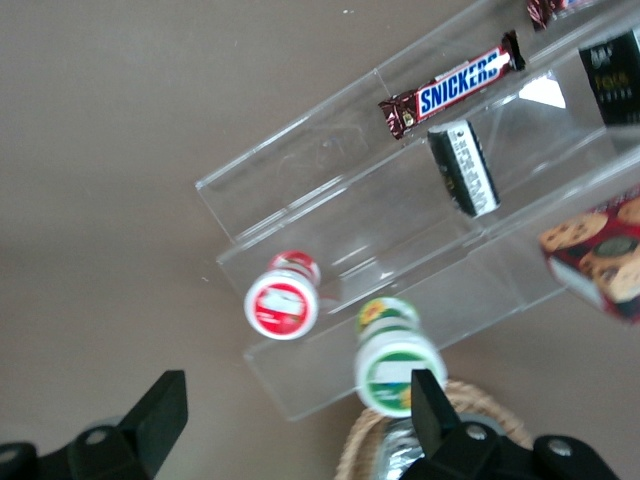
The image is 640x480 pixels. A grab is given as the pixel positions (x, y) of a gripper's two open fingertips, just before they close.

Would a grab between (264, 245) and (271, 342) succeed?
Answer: Yes

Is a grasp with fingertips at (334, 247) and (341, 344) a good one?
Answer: No

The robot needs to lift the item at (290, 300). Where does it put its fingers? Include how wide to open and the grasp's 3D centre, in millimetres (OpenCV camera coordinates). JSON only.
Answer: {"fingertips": [[248, 272], [327, 316]], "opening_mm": 78, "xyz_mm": [-31, 47, 331]}

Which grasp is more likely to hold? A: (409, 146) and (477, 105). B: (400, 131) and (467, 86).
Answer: A

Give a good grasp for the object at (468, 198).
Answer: [[429, 180], [488, 153]]

